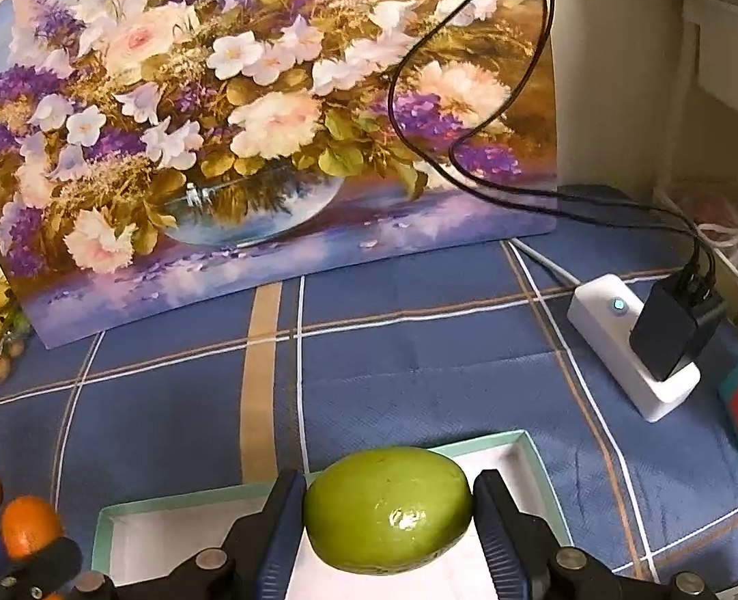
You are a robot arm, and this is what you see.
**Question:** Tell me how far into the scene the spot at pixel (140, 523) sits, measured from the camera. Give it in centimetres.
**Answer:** 23.1 cm

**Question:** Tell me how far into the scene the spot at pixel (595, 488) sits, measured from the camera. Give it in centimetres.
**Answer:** 20.9 cm

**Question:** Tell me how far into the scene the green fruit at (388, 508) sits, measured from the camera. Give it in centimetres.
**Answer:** 9.3 cm

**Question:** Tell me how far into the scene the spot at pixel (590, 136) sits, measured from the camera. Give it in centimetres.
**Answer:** 41.3 cm

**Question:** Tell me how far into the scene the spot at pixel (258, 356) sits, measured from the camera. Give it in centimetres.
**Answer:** 32.3 cm

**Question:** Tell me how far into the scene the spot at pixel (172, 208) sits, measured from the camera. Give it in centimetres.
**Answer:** 34.1 cm

